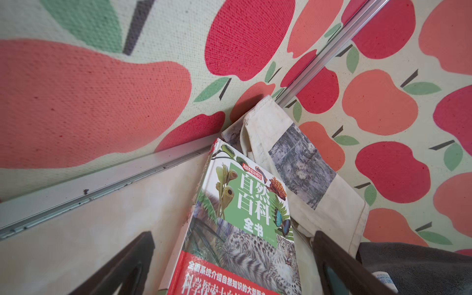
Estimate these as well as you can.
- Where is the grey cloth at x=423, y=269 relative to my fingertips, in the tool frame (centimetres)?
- 27.4 centimetres to the right, 16.9 centimetres down and 7.3 centimetres forward
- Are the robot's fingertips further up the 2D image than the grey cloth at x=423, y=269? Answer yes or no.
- yes
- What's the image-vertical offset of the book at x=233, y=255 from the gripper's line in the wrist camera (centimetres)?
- 10.9 centimetres down
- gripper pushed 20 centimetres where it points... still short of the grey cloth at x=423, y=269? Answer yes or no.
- no
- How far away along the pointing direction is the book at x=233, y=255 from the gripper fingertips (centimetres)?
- about 5.6 centimetres
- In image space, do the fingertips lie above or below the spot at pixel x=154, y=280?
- above
